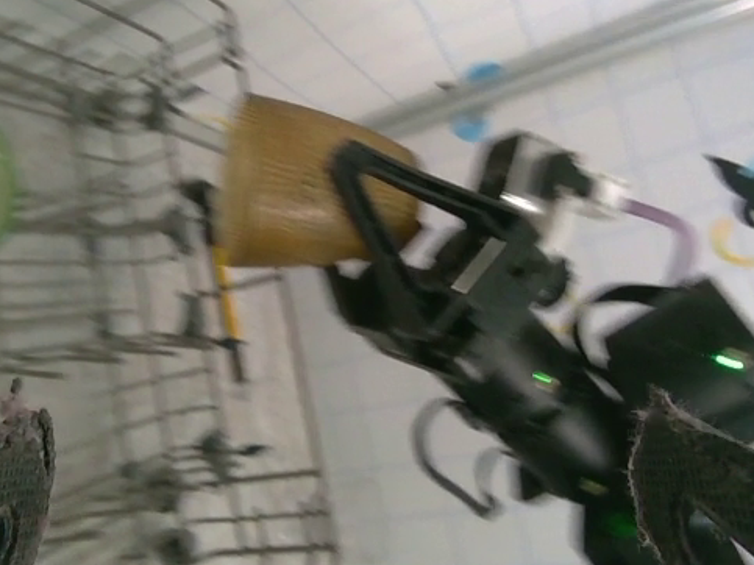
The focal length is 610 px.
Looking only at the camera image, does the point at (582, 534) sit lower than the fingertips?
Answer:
yes
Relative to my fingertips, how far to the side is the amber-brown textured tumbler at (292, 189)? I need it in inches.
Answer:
left: 0.7 inches
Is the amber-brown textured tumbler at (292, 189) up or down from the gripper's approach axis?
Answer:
down
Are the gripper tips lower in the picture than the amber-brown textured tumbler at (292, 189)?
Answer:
yes
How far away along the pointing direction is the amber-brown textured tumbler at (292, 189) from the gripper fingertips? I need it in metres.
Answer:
0.148 metres
